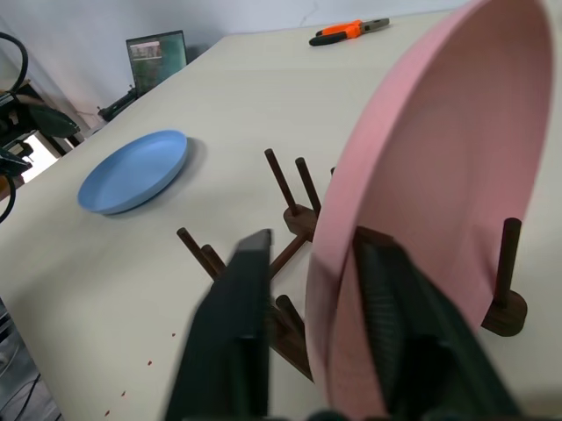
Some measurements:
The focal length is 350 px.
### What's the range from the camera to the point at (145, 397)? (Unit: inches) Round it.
~11 inches

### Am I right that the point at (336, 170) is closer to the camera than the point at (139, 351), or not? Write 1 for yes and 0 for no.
1

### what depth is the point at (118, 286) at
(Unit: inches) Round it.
~15 inches

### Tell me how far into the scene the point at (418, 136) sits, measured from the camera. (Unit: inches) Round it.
~5 inches

